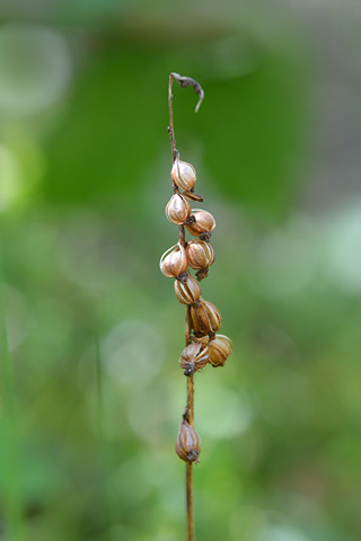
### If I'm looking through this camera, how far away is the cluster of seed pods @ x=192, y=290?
About 13.9 centimetres.

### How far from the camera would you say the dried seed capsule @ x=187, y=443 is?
It's about 14.1 centimetres away.

